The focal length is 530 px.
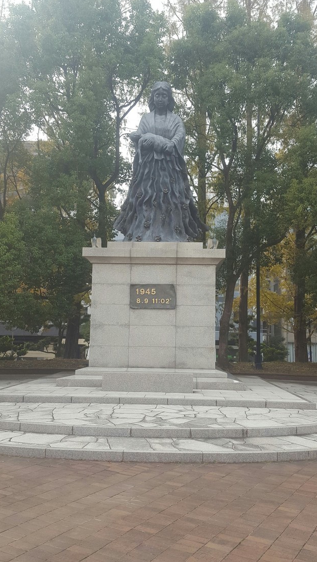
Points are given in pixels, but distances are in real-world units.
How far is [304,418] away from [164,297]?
14.7 ft

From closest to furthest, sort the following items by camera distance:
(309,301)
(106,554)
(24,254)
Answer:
(106,554), (24,254), (309,301)

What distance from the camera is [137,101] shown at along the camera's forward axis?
21132 millimetres

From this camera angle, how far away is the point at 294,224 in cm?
1945

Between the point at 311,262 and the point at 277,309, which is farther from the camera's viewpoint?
the point at 277,309

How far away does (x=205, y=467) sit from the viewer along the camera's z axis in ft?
18.3

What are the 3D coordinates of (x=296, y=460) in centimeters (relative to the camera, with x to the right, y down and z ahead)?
(158, 205, 597)

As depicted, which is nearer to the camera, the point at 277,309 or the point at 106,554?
the point at 106,554

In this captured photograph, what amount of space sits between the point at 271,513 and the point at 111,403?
15.7 feet

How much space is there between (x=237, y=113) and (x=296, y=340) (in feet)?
37.2

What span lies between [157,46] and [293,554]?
18737mm

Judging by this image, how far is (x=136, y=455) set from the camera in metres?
5.74

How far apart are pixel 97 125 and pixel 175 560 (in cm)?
1795

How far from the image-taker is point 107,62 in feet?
61.3

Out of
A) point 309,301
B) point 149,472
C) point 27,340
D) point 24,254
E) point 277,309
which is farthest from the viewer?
point 27,340

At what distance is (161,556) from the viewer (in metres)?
3.34

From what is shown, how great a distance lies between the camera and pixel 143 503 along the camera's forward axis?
14.4ft

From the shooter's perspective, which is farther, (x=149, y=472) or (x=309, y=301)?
(x=309, y=301)

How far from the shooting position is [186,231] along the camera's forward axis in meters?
12.7

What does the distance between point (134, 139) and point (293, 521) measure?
10293 mm

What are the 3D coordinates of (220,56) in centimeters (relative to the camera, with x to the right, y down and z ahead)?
(224, -807, 1921)

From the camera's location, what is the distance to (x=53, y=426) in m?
6.75

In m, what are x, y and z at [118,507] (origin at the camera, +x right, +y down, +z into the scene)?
(-0.33, 1.86, 4.28)
